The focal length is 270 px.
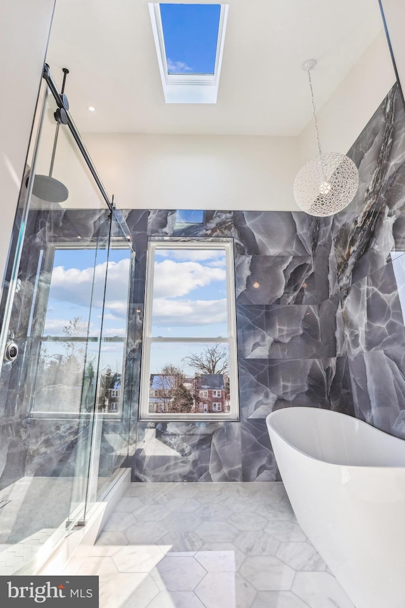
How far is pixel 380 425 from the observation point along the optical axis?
1937 millimetres

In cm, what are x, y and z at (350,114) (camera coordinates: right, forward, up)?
(128, 236, 164)

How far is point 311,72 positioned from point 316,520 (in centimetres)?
341

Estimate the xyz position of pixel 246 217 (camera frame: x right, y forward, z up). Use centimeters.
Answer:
(49, 305, 97)

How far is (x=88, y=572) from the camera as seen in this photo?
138 centimetres

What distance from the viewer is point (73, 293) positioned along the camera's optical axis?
171 cm

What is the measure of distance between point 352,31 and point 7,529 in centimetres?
383

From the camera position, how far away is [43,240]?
1.49 metres

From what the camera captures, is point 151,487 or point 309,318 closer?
point 151,487

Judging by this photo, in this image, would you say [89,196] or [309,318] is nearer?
[89,196]

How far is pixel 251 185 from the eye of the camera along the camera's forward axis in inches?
124

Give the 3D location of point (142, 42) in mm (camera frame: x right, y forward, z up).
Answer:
(-498, 2246, 2151)

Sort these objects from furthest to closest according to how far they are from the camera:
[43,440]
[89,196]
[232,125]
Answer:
[232,125] > [89,196] > [43,440]

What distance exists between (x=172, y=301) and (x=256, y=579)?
2206 mm

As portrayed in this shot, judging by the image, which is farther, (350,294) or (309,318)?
(309,318)

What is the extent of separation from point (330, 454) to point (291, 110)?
10.8 feet

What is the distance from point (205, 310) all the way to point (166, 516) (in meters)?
1.77

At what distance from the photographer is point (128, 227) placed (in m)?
2.97

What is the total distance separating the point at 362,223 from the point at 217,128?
2.00 meters

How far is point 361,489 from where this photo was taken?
109cm

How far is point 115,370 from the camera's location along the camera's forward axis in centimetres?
228

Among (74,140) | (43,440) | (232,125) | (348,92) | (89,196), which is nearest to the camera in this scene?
(43,440)

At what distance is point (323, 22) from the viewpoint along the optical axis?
83.7 inches
